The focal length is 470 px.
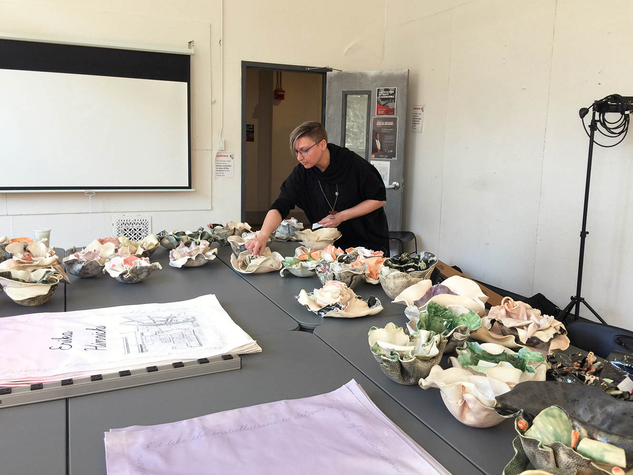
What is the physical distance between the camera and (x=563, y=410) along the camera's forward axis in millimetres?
690

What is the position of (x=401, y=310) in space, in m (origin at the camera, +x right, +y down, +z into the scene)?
(0.28, 0.24, 1.58)

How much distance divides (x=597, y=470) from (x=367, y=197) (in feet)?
7.76

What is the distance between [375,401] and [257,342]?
1.34 ft

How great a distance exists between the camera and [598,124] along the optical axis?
3.20 meters

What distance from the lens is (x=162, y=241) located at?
2.38 m

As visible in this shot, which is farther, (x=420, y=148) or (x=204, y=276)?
(x=420, y=148)

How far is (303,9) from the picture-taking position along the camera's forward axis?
486cm

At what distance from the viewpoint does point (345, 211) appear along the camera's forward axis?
2761 millimetres

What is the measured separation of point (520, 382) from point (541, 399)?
14 cm

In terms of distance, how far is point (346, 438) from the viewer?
2.71 ft

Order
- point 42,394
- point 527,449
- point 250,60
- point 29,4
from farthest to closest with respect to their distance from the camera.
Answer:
point 250,60
point 29,4
point 42,394
point 527,449

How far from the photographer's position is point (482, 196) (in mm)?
4149

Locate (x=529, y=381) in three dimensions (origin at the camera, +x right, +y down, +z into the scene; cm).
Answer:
(36, 24, 81)

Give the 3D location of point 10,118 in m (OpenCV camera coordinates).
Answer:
(-2.57, -1.00, 3.98)

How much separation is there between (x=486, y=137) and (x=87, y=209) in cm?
364

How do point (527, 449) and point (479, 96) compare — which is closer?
point (527, 449)

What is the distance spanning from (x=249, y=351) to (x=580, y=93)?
125 inches

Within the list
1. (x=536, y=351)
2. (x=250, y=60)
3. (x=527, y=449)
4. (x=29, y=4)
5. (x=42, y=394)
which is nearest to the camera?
(x=527, y=449)

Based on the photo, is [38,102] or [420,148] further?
[420,148]

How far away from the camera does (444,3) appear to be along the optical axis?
173 inches

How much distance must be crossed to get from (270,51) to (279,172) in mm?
3475

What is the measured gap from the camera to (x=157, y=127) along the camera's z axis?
175 inches
